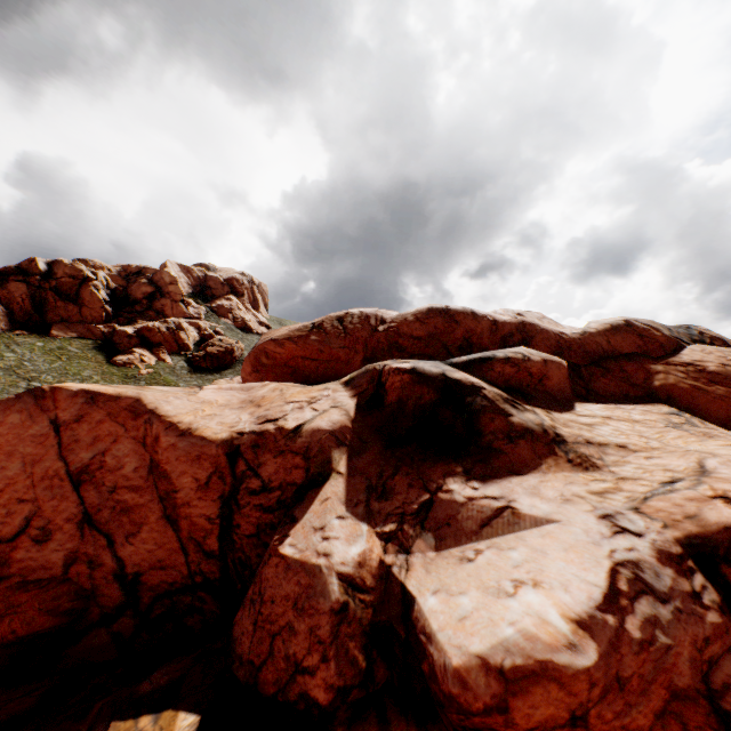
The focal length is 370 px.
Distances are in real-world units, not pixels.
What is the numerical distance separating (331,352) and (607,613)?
19.7 metres

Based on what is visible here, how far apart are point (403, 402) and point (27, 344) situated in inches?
2172

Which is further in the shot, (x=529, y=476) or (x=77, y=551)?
(x=77, y=551)

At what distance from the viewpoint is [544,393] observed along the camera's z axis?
65.0 ft

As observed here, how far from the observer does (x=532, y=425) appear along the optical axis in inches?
618

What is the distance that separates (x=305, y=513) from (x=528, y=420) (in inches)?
397

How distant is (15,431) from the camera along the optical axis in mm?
16031

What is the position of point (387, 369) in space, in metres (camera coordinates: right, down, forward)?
(1.11, 0.20, 18.20)

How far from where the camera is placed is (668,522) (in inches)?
408

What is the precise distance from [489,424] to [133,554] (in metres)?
16.1

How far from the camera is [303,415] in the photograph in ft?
55.9

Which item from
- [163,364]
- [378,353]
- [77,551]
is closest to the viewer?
[77,551]

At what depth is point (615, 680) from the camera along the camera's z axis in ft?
24.2

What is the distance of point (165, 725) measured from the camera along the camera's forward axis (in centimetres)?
930

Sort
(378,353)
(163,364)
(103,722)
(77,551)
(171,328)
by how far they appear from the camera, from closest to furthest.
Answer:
(103,722) < (77,551) < (378,353) < (163,364) < (171,328)

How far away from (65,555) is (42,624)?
2.34 meters

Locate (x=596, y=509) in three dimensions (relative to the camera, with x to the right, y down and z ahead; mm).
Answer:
(7312, 4568, 11555)

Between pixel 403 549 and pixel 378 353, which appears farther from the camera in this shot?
pixel 378 353

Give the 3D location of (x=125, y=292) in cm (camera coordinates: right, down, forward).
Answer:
(-4461, -1346, 6781)

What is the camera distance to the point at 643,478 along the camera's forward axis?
12.5 m

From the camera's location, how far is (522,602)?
876cm

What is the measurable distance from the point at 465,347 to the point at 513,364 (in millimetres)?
3987

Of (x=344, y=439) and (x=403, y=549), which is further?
(x=344, y=439)
